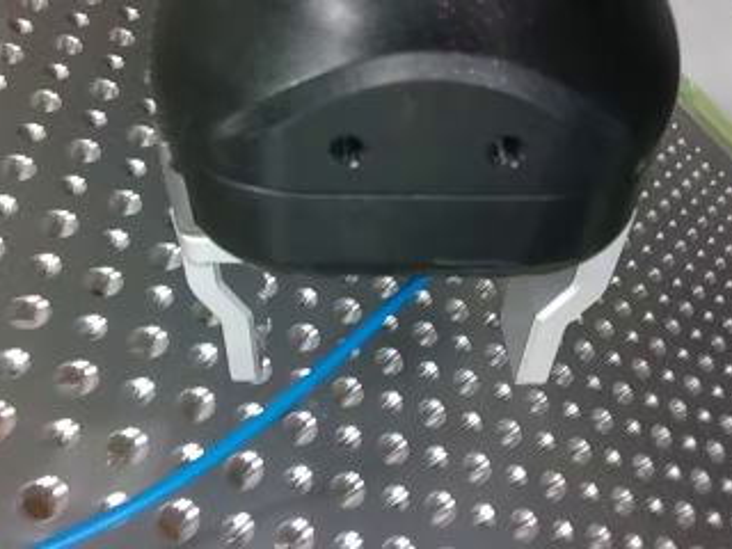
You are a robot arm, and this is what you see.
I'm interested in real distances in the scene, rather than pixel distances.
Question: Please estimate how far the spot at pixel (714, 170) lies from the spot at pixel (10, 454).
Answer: 53 cm

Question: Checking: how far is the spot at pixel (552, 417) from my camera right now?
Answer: 30 cm

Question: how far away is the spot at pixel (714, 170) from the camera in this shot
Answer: 54 cm

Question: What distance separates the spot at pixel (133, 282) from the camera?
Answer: 23 cm

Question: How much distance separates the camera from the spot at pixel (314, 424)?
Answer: 24 cm

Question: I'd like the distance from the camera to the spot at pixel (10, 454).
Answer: 18 cm

